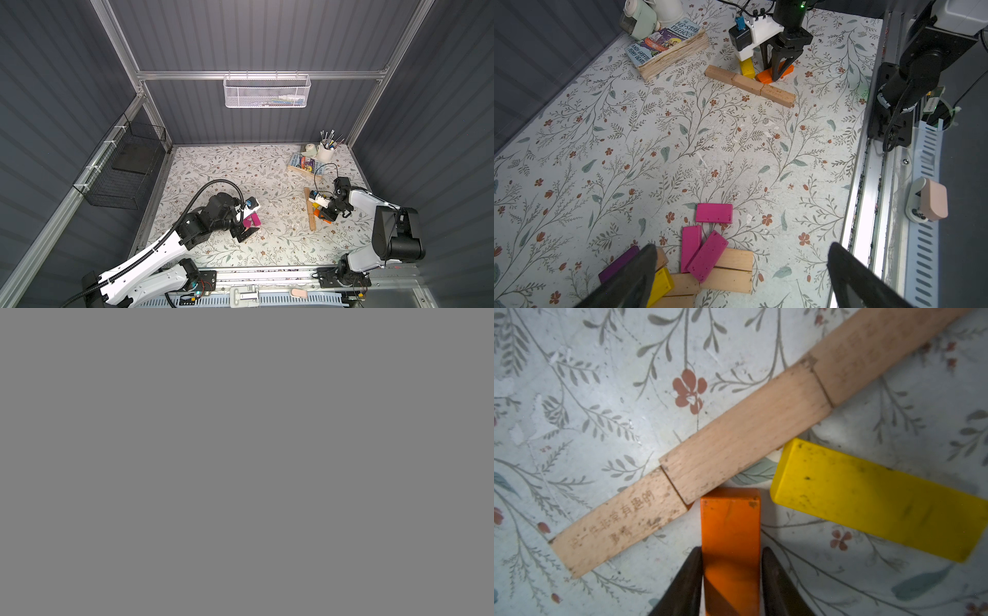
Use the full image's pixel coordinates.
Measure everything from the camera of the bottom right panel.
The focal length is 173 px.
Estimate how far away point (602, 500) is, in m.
0.10
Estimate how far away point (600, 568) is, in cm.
10.9
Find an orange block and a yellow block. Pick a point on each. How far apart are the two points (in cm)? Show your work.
Orange block: pixel (731, 521), depth ≈ 8.2 cm
Yellow block: pixel (868, 499), depth ≈ 7.7 cm
Difference across the image ≈ 6.2 cm
Depth difference = 8.2 - 7.7 = 0.5 cm
Total distance = √(difference across the image² + depth difference²) = √(6.2² + 0.5²) = 6.2 cm
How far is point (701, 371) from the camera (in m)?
0.09
